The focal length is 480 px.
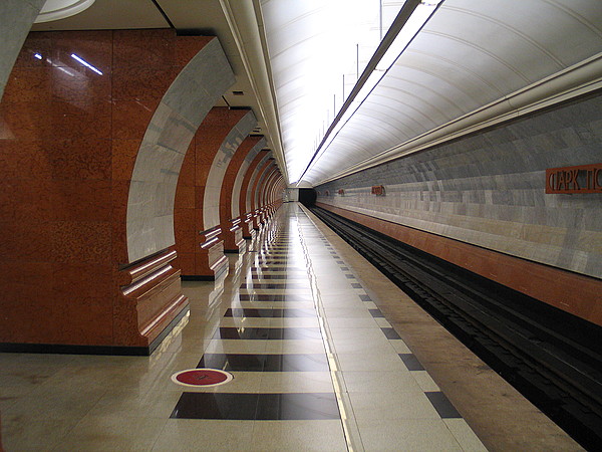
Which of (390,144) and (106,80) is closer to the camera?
(106,80)

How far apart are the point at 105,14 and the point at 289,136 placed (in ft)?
34.8

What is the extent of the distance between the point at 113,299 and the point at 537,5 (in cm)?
518

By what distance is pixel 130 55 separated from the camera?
4.36 metres

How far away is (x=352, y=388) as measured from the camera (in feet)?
11.7

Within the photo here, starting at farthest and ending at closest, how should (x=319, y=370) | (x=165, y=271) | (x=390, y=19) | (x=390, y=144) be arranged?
(x=390, y=144) > (x=390, y=19) > (x=165, y=271) > (x=319, y=370)

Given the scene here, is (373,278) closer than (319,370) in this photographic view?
No

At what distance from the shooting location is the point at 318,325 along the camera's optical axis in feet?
17.4

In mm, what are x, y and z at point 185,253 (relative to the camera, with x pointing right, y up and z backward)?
(-1914, -456, -7855)

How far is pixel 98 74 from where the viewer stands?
4.29 m

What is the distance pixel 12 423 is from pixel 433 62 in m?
7.20

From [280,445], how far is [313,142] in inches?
582

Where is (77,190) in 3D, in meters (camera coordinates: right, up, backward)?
(-2.02, 0.32, -4.30)

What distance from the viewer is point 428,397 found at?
134 inches

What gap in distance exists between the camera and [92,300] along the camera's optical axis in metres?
4.31

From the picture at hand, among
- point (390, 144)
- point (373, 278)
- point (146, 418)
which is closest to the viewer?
point (146, 418)

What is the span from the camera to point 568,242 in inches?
259

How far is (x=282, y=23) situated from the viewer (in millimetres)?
5219

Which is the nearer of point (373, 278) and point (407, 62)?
point (407, 62)

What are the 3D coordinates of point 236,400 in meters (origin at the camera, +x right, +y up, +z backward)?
(-0.46, -1.22, -3.35)

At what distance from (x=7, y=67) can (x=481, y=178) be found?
28.4 ft

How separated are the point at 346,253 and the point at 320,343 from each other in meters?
8.32

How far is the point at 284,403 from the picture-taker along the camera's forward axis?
3305mm
